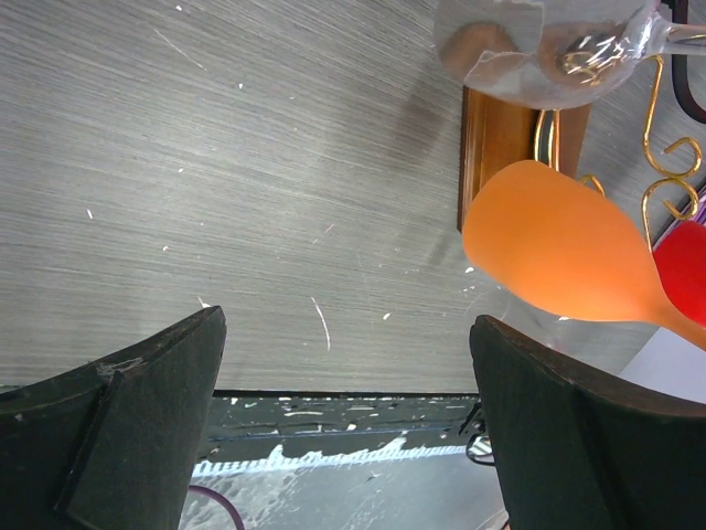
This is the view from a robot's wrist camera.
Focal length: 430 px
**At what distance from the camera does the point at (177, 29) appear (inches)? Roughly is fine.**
approx. 10 in

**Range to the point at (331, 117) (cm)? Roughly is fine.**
approx. 33 cm

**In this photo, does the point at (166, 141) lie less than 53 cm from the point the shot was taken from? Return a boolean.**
true

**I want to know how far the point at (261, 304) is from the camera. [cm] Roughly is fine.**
approx. 40 cm

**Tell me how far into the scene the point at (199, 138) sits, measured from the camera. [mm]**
approx. 300 mm

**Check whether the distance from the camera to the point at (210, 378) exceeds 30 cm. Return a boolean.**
false

